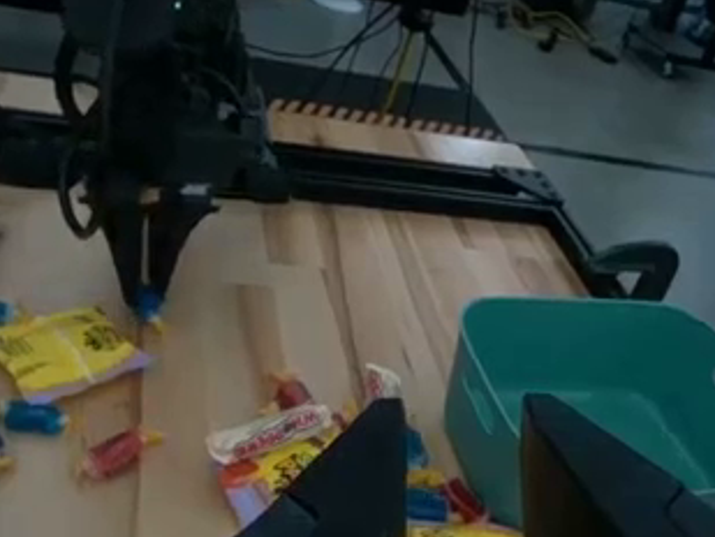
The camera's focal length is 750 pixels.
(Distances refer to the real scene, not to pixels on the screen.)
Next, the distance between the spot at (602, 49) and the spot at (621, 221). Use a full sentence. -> The vector from the spot at (602, 49) to the spot at (621, 221) has a length of 1.972 meters.
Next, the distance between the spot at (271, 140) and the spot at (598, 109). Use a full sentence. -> The vector from the spot at (271, 140) to the spot at (598, 109) has a length of 3.288 meters.
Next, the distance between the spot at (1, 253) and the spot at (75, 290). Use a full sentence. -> The vector from the spot at (1, 253) to the spot at (75, 290) has a length of 0.064 meters.
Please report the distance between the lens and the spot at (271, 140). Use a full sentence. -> The range from the camera to the spot at (271, 140) is 0.738 meters.
